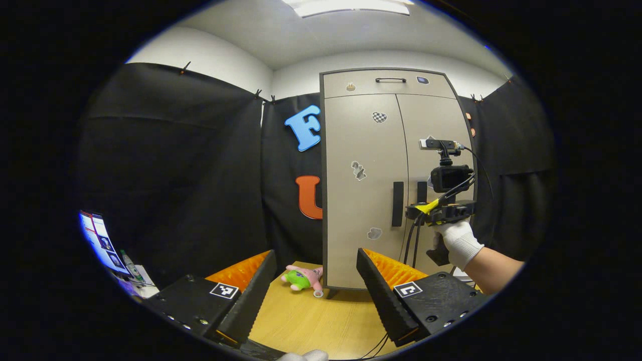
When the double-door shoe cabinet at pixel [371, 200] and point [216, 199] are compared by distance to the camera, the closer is the double-door shoe cabinet at pixel [371, 200].
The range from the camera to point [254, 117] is 1.045m.
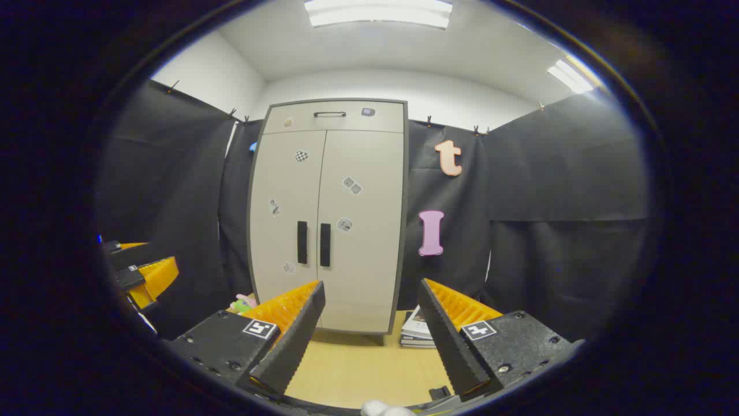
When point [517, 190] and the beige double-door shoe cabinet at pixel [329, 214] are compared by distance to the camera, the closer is the beige double-door shoe cabinet at pixel [329, 214].
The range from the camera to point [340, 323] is 0.541m.
